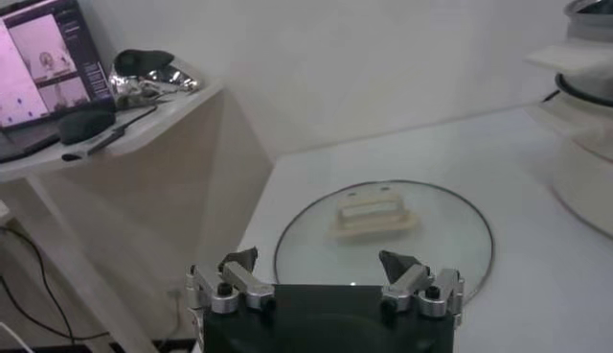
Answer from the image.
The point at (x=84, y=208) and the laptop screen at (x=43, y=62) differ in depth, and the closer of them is the laptop screen at (x=43, y=62).
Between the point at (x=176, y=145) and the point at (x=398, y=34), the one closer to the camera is the point at (x=398, y=34).
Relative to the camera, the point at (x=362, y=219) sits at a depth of 415 mm.
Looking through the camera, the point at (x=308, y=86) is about 684 mm away.
